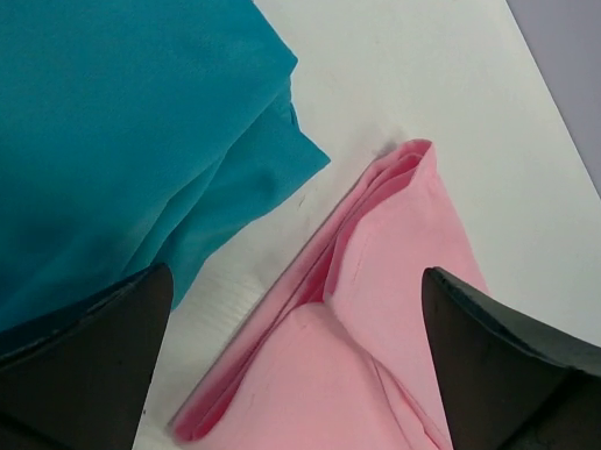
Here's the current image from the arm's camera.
How far back is pixel (580, 337) relative to pixel (65, 170), as seen by the camera?
1) 81 centimeters
2) 39 centimeters
3) 19 centimeters
4) 169 centimeters
2
Find which of pixel (0, 37) and pixel (352, 21) lies farther from the camera.
1) pixel (352, 21)
2) pixel (0, 37)
1
How far from pixel (0, 37) is pixel (247, 35)?
1) 14 centimeters
2) 8 centimeters
2
Checking: how far is pixel (389, 48) from my camera right now?
1) 27 centimeters
2) 18 centimeters
1
I'm trying to tell which is farther from the camera, pixel (247, 35) or pixel (460, 197).
1) pixel (460, 197)
2) pixel (247, 35)
1
